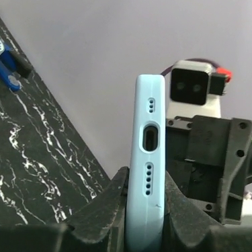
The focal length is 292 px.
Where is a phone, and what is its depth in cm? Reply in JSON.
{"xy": [146, 152], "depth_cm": 9.9}
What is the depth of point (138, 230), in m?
0.09
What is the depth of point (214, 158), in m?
0.29
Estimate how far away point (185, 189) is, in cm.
28.7
